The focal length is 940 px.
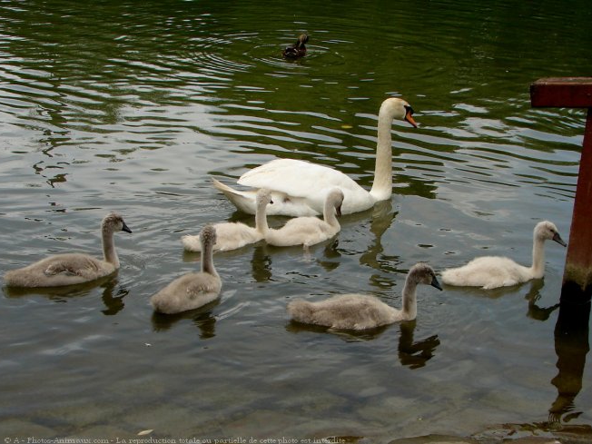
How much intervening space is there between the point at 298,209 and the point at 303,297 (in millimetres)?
2410

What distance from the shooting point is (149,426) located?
6019 millimetres

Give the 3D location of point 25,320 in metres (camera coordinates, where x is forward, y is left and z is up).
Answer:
(7.53, 2.15, -0.79)

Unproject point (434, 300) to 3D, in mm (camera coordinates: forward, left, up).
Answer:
(8306, -1217, -686)

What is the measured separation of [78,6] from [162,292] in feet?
59.9

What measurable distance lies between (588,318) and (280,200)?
387cm

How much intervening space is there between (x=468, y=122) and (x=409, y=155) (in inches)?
82.3

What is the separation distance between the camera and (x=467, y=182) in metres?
11.8

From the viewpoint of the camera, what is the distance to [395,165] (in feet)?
41.4

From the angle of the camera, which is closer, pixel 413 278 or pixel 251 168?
pixel 413 278

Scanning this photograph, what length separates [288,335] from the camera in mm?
7457

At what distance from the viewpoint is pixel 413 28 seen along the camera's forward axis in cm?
2291

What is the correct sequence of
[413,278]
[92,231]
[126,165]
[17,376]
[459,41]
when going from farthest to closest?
[459,41] > [126,165] > [92,231] > [413,278] > [17,376]

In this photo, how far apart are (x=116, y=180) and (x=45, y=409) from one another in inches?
216

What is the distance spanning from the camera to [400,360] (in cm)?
718

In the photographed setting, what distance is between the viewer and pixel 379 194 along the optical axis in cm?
1110

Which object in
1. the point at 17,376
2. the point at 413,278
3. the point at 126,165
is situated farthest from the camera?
the point at 126,165

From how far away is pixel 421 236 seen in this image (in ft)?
32.6

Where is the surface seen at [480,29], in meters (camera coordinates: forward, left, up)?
(23.05, -4.51, 4.70)

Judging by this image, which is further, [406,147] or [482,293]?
[406,147]

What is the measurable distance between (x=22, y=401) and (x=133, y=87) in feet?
34.9

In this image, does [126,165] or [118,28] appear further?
[118,28]

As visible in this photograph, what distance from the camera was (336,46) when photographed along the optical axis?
20.6 meters
